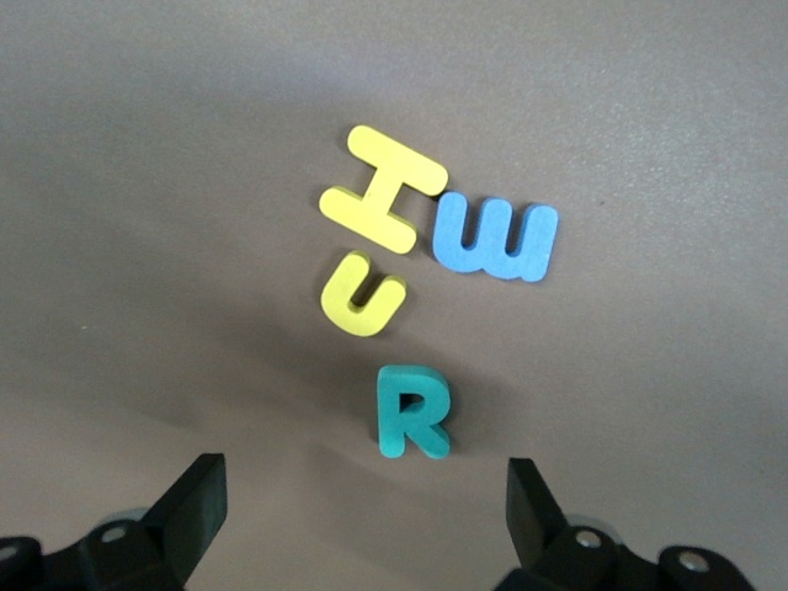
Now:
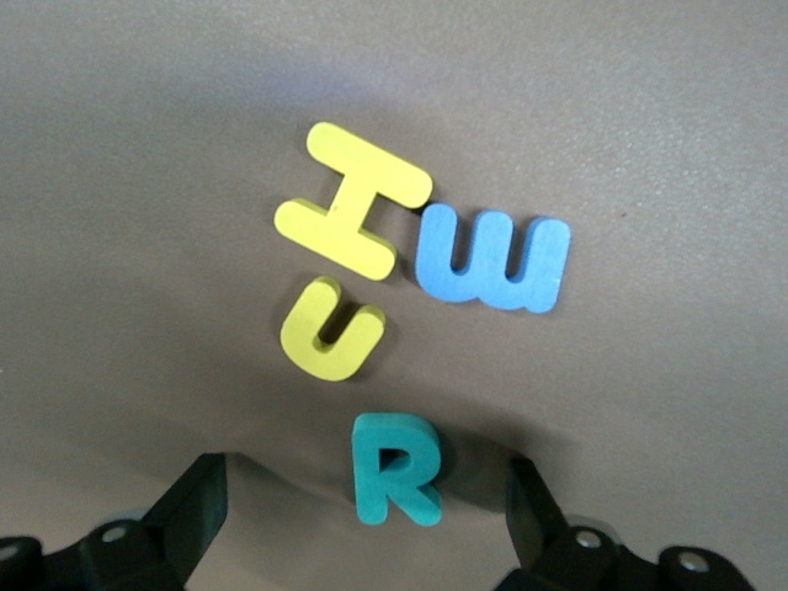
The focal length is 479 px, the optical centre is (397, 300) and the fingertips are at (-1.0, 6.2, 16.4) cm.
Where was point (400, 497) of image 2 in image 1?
[415, 434]
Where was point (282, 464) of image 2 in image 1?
[317, 406]
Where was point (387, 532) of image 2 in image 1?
[403, 463]
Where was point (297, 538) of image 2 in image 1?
[327, 468]
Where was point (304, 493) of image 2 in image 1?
[334, 429]
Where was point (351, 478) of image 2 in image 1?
[375, 418]
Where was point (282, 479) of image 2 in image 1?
[317, 418]
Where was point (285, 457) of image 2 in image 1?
[319, 400]
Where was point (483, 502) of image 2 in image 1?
[483, 440]
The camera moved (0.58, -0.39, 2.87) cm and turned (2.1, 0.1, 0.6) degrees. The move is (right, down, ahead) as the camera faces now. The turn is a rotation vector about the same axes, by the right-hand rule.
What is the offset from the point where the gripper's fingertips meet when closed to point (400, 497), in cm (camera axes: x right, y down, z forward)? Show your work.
In image 1: (415, 434)
Lens distortion: small
With the camera's turn undone = (415, 434) rotated by (-2.1, -0.1, -0.6) degrees = (416, 453)
Disparity in y = 453 - 497 = -44 px
Pixels from centre = 453 - 300 = 153 px
Depth = (focal length · move down - pixels from centre · move ahead) / disparity = (479 · (-0.39) - 153 · 2.87) / (-44) = (-186.81 - 439.11) / (-44) = -625.92 / (-44) = 14.2 cm
Right of the camera = (x - centre x) · depth / focal length = (400 - 397) · 14.2 / 479 = 0.1 cm
Down from the camera = (y - centre y) · depth / focal length = (497 - 300) · 14.2 / 479 = 5.8 cm
From the fingertips = (right, down, depth) - fingertips = (0.1, 5.8, 14.2) - (-1.0, 6.2, 16.4) = (1.1, -0.4, -2.2) cm
Between the fingers? yes
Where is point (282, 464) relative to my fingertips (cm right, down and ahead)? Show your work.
In image 1: (317, 406)
Lens distortion: small
With the camera's turn undone = (317, 406) rotated by (-2.1, -0.1, -0.6) degrees = (317, 425)
Disparity in y = 425 - 464 = -39 px
Pixels from centre = 425 - 300 = 125 px
Depth = (focal length · move down - pixels from centre · move ahead) / disparity = (479 · (-0.39) - 125 · 2.87) / (-39) = (-186.81 - 358.75) / (-39) = -545.56 / (-39) = 14.0 cm
Right of the camera = (x - centre x) · depth / focal length = (282 - 397) · 14.0 / 479 = -3.4 cm
Down from the camera = (y - centre y) · depth / focal length = (464 - 300) · 14.0 / 479 = 4.8 cm
From the fingertips = (right, down, depth) - fingertips = (-3.4, 4.8, 14.0) - (-1.0, 6.2, 16.4) = (-2.4, -1.4, -2.4) cm
Between the fingers? maybe
